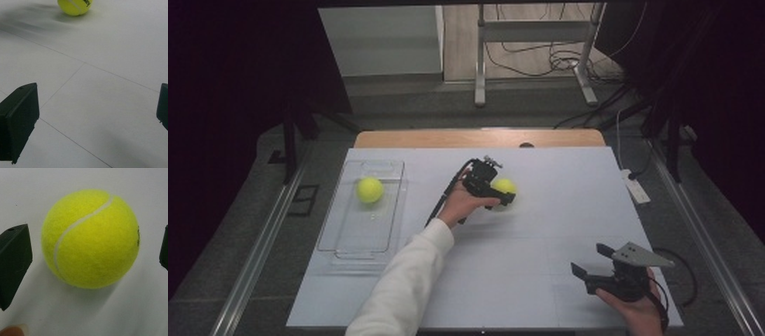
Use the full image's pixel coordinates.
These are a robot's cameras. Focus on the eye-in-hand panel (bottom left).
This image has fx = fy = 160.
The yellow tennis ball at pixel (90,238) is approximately 2.3 in in width.
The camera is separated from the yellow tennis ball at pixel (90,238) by 3.2 in.
